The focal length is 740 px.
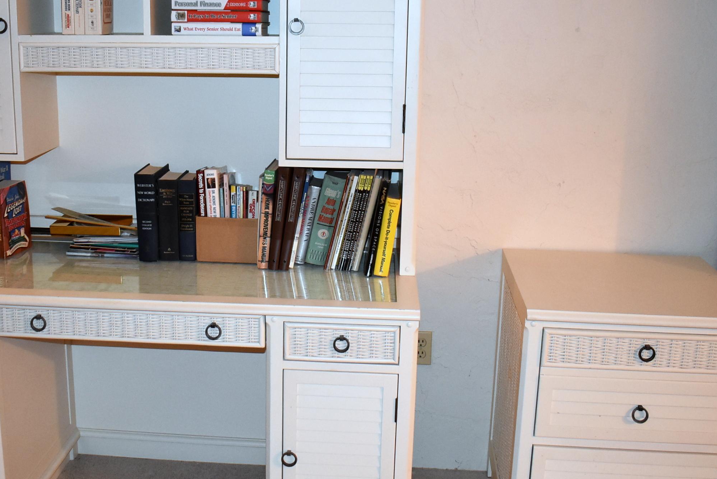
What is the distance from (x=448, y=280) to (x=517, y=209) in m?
0.32

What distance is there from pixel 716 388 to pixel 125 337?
1.52m

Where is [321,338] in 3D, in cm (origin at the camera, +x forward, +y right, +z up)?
(192, -10, -25)

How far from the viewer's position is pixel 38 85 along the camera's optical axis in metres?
2.15

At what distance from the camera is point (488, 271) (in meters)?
2.43

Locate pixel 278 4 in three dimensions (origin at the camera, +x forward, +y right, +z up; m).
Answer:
(1.96, -0.22, 0.64)

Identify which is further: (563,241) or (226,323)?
(563,241)

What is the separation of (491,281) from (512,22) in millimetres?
817

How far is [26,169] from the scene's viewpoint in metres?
2.37

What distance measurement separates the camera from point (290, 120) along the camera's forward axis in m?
2.00

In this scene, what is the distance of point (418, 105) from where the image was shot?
6.54 feet

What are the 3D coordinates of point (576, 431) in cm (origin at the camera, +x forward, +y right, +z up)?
(200, 57, -50)

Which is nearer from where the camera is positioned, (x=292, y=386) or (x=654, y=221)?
(x=292, y=386)

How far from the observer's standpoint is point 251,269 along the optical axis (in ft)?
7.13

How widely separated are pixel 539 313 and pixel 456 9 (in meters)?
0.94

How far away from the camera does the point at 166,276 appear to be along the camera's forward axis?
2.09m

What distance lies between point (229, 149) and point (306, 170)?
0.32 metres

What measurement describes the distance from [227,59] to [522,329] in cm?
107

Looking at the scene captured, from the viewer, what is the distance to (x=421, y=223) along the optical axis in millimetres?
2394

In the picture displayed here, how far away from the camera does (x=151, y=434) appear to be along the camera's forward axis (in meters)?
2.60

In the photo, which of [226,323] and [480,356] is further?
[480,356]
